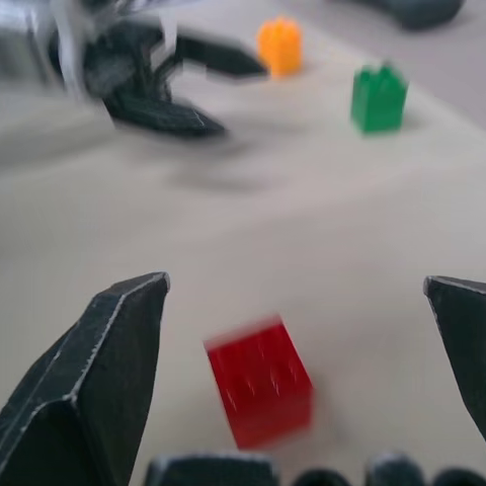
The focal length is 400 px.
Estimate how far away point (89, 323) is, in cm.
6.9
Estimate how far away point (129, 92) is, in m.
0.266
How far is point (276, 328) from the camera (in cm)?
15.3
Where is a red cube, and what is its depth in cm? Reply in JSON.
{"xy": [260, 393], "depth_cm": 13.7}
